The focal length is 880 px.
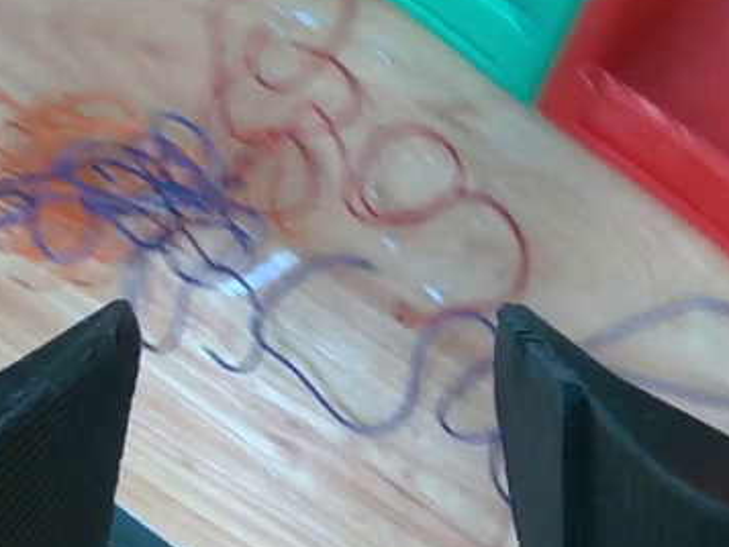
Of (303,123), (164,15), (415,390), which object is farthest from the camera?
(164,15)

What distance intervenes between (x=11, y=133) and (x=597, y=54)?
0.264 m

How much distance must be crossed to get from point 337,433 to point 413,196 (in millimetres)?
95

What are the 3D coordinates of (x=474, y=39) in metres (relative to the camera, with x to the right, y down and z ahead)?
(0.038, -0.081, 0.301)

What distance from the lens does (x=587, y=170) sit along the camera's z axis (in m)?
0.321

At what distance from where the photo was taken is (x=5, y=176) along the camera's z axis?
1.283 ft

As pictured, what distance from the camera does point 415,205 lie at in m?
0.338

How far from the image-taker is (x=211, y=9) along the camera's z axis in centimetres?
37.0

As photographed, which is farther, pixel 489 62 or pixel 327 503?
pixel 327 503

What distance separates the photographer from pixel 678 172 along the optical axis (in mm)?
276

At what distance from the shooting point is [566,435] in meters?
0.101

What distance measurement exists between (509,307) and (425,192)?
17.1 centimetres

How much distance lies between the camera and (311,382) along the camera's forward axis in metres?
0.343

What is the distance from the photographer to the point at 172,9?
37.5 cm

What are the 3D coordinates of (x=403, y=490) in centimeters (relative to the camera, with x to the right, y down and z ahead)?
(1.4, 8.0, 33.0)

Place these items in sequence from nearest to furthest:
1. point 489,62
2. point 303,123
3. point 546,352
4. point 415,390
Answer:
point 546,352 → point 489,62 → point 415,390 → point 303,123

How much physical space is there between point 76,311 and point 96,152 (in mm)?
69

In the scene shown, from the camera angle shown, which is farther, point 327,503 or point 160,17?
point 160,17

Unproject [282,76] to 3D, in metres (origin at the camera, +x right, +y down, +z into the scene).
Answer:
(-0.034, -0.082, 0.358)

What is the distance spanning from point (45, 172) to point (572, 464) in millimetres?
337

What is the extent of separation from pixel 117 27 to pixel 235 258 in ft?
0.397

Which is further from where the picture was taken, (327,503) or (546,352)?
(327,503)

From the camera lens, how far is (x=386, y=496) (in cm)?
33.1
